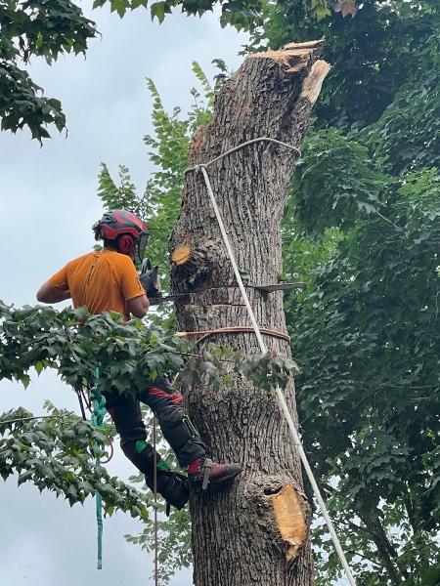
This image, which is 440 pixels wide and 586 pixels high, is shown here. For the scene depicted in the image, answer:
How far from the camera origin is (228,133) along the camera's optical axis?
10672mm

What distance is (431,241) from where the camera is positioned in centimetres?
1823

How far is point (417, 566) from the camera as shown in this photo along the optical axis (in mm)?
18312

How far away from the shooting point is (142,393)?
9016 mm

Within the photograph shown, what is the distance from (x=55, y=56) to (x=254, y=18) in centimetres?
178

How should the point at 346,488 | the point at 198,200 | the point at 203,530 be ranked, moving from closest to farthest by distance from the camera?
the point at 203,530, the point at 198,200, the point at 346,488

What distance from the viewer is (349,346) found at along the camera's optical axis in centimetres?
1891

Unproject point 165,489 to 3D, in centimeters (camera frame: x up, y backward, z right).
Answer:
(-92, -897, -25)

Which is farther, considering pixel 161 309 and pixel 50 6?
pixel 161 309

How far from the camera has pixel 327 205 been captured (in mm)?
19594

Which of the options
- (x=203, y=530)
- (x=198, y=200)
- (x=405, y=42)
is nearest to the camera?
(x=203, y=530)

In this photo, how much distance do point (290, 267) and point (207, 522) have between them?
1490 centimetres

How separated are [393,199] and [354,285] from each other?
3.15 feet

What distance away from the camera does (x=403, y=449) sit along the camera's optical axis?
1744cm

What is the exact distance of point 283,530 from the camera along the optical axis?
816 cm

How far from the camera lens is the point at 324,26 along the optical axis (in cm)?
2184

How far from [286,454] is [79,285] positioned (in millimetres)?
1661

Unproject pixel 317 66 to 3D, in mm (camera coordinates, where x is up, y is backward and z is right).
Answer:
(1392, -11812, 598)

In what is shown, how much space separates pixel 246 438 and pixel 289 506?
45 centimetres

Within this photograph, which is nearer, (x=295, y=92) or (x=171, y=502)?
(x=171, y=502)

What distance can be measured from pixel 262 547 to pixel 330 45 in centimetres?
1450

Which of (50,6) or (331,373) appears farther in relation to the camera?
(331,373)

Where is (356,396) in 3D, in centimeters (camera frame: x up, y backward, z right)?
(-101, -1873, 133)
